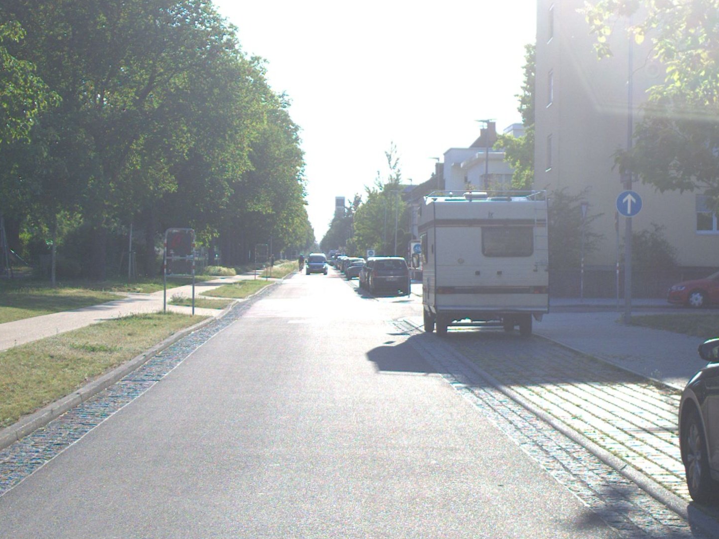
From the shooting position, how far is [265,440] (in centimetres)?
1447

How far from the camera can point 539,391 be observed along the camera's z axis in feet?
68.6

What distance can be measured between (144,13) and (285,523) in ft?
180

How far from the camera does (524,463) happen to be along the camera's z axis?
13230 mm

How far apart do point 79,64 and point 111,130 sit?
2799 millimetres

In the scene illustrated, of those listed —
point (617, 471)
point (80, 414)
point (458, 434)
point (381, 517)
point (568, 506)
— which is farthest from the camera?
point (80, 414)

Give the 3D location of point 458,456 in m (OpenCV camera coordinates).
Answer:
(0.80, 1.51, 13.82)

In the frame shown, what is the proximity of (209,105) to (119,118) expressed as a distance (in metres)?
4.67

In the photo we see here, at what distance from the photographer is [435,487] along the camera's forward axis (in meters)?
11.6

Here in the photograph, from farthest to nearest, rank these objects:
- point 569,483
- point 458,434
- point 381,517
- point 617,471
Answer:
point 458,434
point 617,471
point 569,483
point 381,517

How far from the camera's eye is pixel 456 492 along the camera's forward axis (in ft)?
37.1

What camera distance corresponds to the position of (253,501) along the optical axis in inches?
421

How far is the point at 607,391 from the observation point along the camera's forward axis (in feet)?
67.5

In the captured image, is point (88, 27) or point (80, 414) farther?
point (88, 27)

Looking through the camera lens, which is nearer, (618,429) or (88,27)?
(618,429)

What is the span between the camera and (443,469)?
12666 millimetres

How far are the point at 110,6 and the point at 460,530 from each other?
53.5 meters

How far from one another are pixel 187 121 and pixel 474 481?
53.2m

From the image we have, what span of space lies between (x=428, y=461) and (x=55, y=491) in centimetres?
293

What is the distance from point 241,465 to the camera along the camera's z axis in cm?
1269

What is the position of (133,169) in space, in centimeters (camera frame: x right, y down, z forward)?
(-847, -375, 6368)

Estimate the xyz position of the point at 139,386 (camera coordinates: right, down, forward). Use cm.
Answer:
(-276, 146, 2132)

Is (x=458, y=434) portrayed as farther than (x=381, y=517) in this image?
Yes
